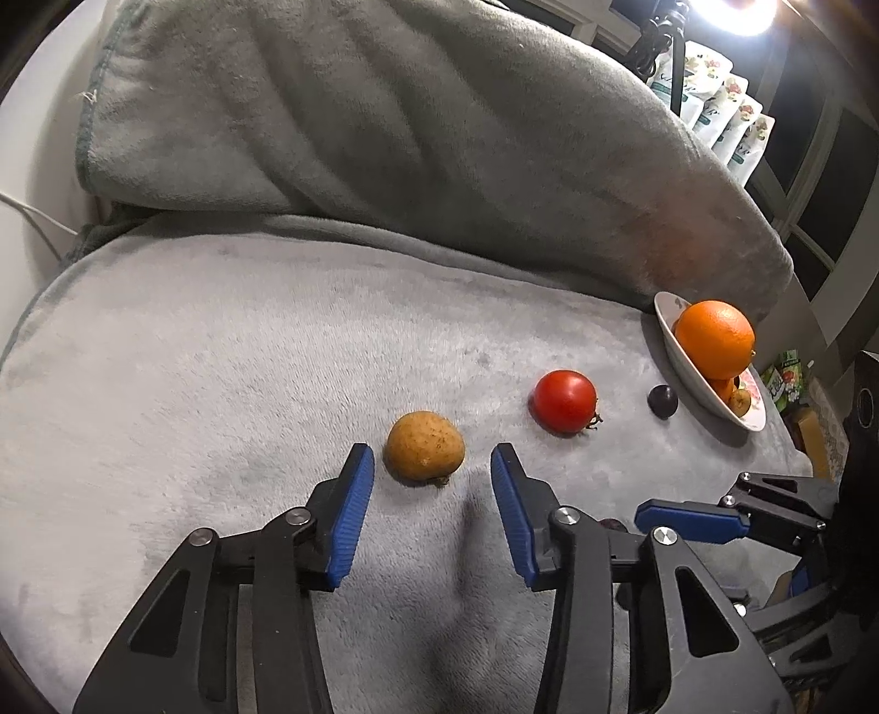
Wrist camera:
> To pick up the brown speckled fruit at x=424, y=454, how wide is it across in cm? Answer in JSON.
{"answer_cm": 2.9}
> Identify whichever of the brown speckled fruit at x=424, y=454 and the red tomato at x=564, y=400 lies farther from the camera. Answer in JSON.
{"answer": "red tomato"}
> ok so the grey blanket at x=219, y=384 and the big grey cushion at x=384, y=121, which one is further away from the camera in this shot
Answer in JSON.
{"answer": "big grey cushion"}
